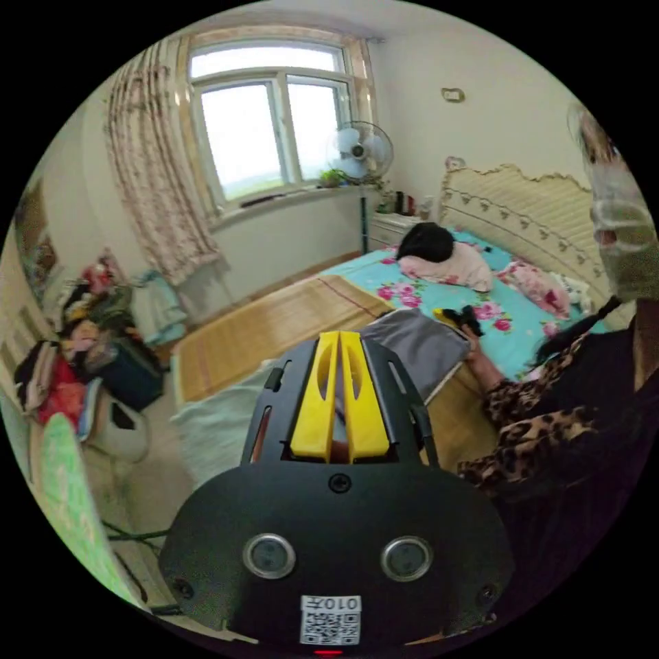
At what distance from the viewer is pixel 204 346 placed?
2.419ft

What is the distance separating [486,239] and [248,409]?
2.16 meters

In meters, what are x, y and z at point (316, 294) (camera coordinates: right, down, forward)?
(-0.072, -0.203, 0.913)

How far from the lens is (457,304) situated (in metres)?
0.78

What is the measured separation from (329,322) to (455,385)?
0.51 m

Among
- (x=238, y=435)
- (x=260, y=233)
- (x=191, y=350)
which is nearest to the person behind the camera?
(x=238, y=435)

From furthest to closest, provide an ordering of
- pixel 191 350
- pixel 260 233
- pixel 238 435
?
1. pixel 260 233
2. pixel 191 350
3. pixel 238 435

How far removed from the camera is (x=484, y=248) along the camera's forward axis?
48.42 inches

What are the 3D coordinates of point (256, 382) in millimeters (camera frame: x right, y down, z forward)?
(-191, 114, 460)

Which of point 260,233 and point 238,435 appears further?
point 260,233

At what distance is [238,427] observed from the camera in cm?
40.8

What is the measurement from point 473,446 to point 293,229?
2232mm

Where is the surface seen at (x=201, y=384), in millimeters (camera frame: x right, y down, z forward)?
(-470, 172, 591)

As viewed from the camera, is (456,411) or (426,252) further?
(426,252)

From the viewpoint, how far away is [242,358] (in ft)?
2.20

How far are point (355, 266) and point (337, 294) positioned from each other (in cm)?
29.1

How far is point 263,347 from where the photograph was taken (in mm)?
702

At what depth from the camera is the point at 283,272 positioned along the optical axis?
2.09 m

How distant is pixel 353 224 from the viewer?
7.348 feet

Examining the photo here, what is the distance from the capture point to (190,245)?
1.23m

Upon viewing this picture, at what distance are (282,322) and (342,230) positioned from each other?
193.1 cm

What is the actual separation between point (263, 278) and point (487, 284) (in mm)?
1999

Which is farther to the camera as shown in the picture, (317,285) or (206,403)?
(317,285)
